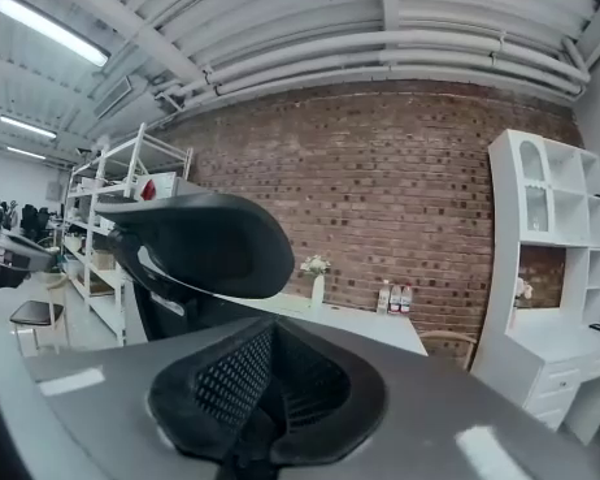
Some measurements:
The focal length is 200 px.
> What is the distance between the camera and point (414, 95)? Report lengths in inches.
Close to 49.0 in.
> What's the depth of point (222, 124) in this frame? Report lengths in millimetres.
It's 1782 mm away.
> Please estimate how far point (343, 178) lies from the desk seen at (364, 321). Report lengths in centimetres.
Around 98.1 cm, point to point.
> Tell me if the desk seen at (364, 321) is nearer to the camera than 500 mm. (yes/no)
No.
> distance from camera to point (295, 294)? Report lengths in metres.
Point (295, 294) sits about 1.491 m away.
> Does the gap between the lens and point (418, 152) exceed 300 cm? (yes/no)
No.
